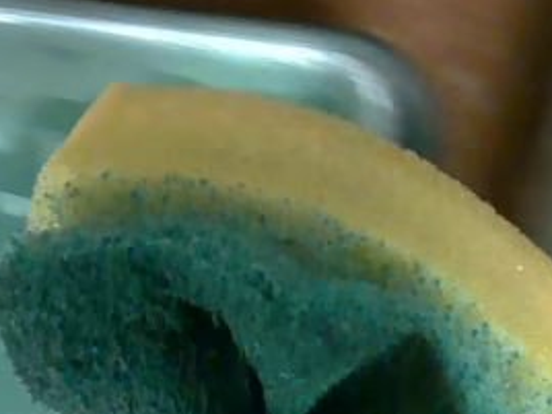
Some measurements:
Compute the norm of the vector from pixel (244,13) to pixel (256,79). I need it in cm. 2.0 centimetres
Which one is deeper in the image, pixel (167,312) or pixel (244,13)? pixel (244,13)
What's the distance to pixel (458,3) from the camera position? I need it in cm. 19.3 centimetres
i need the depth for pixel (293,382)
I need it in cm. 8.1 centimetres
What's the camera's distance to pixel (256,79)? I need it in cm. 19.4 centimetres
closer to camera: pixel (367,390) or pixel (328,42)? pixel (367,390)
